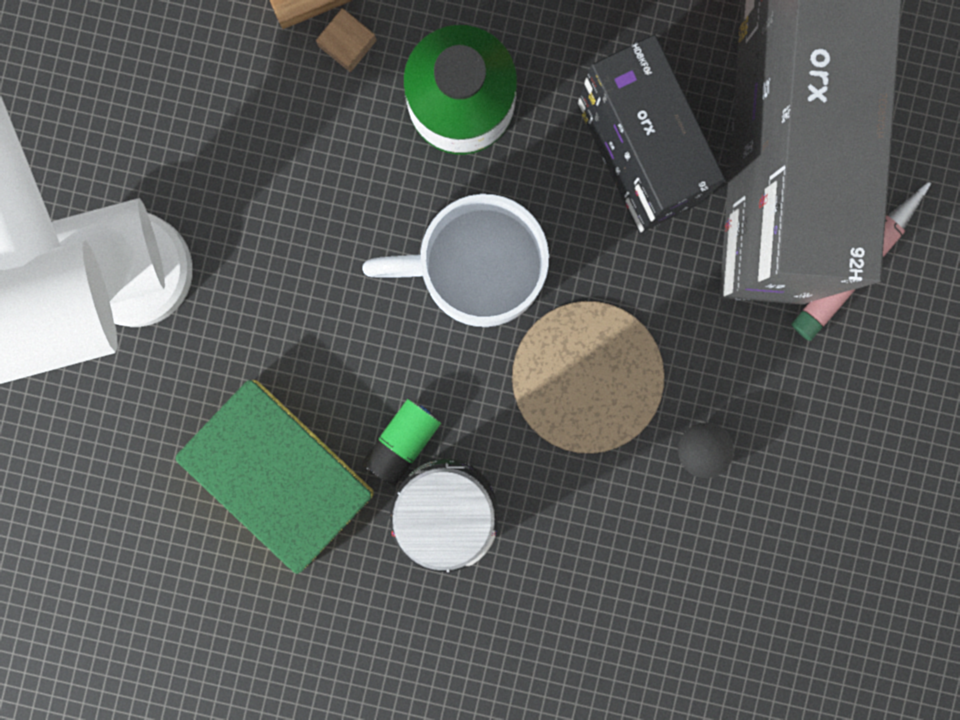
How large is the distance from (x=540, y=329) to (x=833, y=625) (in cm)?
26.5

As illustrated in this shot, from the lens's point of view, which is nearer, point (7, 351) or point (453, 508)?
point (7, 351)

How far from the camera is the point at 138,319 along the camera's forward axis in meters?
1.461

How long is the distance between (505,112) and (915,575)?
1.307 ft

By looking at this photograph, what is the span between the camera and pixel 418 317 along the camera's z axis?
4.904 ft

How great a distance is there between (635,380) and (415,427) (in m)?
0.144

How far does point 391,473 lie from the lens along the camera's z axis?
4.818 ft

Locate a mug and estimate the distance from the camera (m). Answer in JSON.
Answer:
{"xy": [477, 260], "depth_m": 1.491}

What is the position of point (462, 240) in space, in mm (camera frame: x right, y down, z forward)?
(-11, -76, 1491)

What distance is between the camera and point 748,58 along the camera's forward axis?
142.9 cm

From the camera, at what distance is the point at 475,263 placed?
58.71 inches

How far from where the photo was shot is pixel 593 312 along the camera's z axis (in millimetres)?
1491

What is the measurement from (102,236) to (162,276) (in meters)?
0.088

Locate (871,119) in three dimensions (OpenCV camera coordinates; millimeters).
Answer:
(201, -124, 1204)

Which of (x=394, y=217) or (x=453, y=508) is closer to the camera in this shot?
(x=453, y=508)

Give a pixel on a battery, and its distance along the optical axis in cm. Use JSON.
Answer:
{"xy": [401, 442], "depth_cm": 146.7}

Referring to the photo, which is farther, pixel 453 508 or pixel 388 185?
pixel 388 185

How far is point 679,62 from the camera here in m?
1.497

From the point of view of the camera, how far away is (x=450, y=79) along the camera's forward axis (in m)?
1.356
